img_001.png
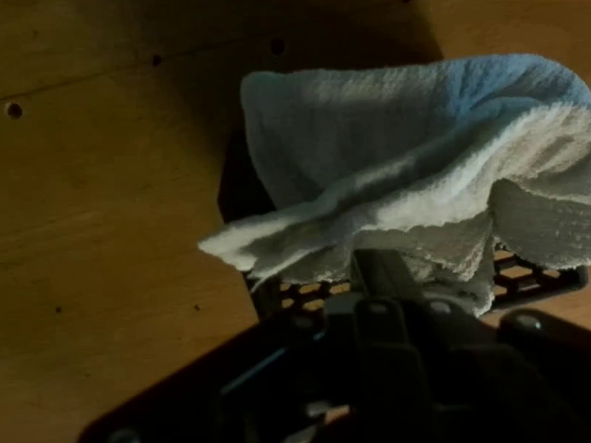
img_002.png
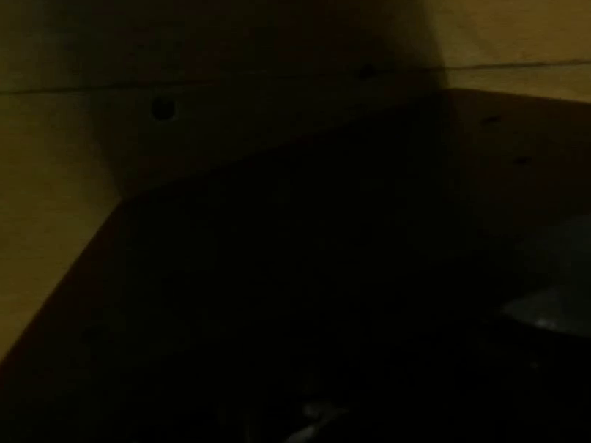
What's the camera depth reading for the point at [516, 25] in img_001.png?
~30.9 centimeters.
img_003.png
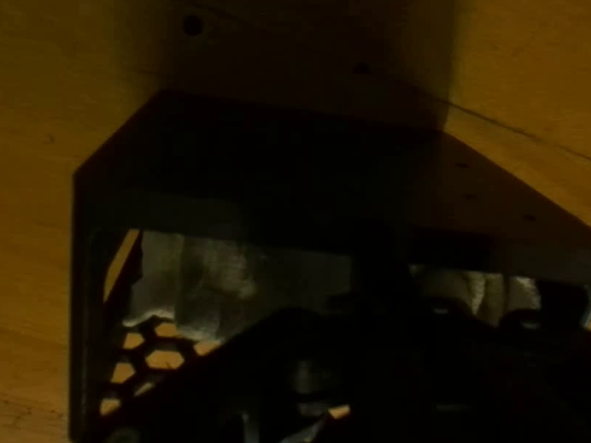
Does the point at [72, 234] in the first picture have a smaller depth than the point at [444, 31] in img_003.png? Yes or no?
No.
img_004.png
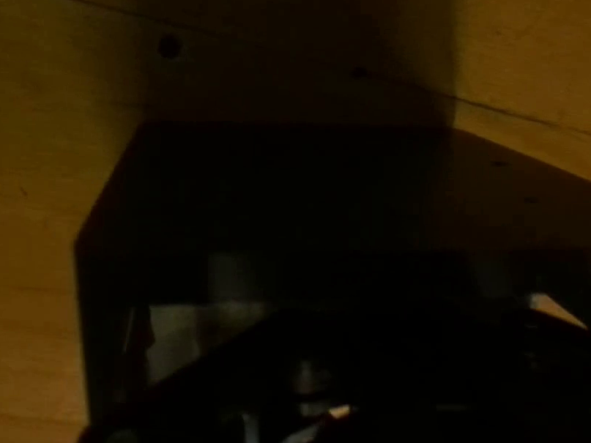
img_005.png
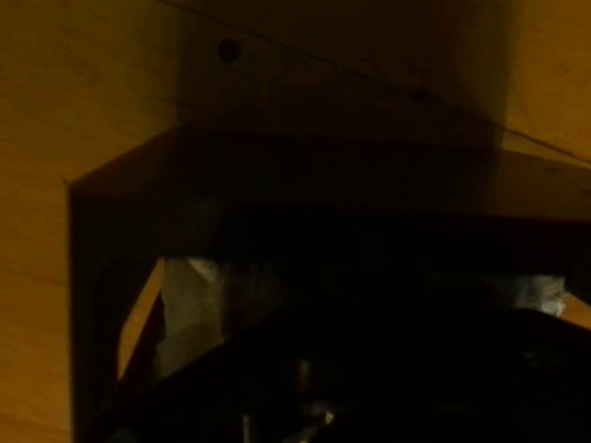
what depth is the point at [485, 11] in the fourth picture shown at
~22.1 centimeters.
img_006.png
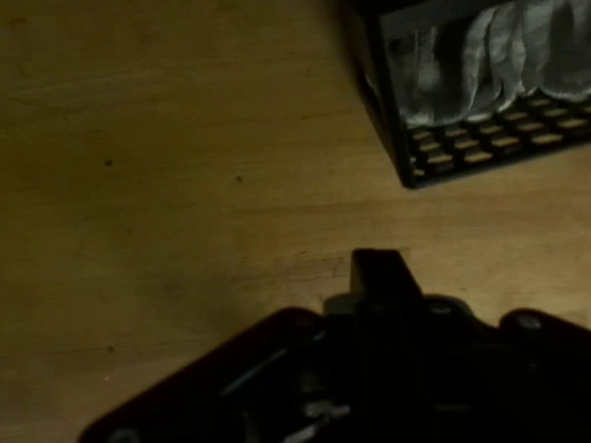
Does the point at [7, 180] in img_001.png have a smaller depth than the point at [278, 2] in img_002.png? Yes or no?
No.
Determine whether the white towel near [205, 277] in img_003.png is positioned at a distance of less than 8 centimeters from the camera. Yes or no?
No.
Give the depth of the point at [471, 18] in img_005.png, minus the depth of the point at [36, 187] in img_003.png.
-4.8 centimeters.
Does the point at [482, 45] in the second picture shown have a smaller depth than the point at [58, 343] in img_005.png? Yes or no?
Yes.
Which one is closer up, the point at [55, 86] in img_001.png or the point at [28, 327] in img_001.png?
The point at [55, 86] in img_001.png.
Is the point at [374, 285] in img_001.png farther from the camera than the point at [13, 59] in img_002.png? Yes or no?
No.
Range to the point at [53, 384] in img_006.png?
~48.2 centimeters.
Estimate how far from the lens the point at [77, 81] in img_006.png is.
~35.0 centimeters.
